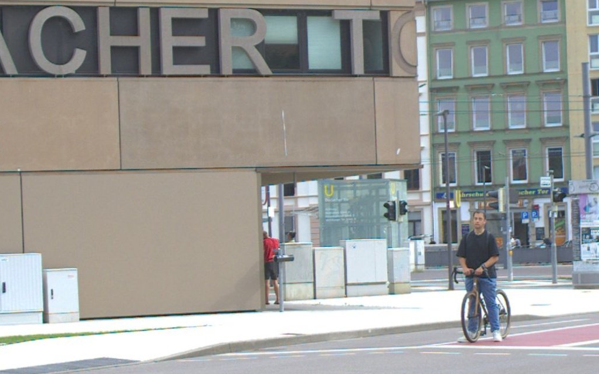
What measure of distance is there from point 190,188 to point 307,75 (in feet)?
11.3

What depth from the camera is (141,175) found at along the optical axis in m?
38.8

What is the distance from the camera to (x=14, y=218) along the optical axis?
124ft

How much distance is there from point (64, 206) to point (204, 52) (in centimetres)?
424

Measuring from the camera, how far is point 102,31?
127 ft

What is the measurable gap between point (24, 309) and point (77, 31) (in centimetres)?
546

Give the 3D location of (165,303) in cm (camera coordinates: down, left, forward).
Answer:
(223, 259, 3889)

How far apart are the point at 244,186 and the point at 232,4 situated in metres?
3.57

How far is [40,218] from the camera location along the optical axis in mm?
38034

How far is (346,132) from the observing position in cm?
4052

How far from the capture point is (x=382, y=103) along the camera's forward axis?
40.8 metres

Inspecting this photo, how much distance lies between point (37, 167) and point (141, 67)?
303 centimetres

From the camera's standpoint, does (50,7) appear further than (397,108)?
No

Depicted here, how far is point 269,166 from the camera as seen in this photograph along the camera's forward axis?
131ft

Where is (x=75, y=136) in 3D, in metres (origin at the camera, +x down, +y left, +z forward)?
(-0.97, 4.26, 38.36)

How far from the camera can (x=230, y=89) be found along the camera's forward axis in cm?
3956

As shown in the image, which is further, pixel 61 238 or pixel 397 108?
pixel 397 108

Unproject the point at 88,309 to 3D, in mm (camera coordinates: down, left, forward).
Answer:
(2289, 3965, 37759)

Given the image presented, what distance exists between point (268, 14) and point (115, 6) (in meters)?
3.13

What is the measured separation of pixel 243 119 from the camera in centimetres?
3965
